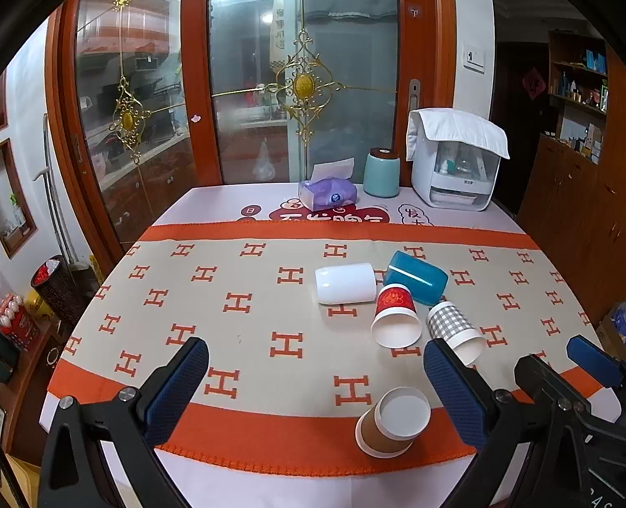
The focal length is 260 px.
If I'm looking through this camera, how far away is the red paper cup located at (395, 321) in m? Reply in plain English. The red paper cup located at (395, 321) sits 0.324m from the camera.
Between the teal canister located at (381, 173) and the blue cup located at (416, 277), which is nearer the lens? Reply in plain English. Checking the blue cup located at (416, 277) against the teal canister located at (381, 173), the one with less depth is the blue cup.
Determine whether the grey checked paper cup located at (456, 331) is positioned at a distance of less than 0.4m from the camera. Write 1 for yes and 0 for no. 1
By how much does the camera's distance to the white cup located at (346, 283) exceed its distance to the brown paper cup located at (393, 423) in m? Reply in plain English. Measured from the camera, the white cup located at (346, 283) sits behind the brown paper cup located at (393, 423) by 0.196m.
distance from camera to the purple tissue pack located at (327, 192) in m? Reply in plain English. From the viewpoint of this photo, the purple tissue pack located at (327, 192) is 0.654m away.
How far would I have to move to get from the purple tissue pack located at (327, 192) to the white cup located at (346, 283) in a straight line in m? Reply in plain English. The purple tissue pack located at (327, 192) and the white cup located at (346, 283) sit about 0.339m from each other.
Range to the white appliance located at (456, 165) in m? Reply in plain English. Relative to the camera, the white appliance located at (456, 165) sits at a depth of 0.627m.
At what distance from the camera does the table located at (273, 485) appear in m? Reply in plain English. The estimated depth of the table located at (273, 485) from the camera is 0.191m.
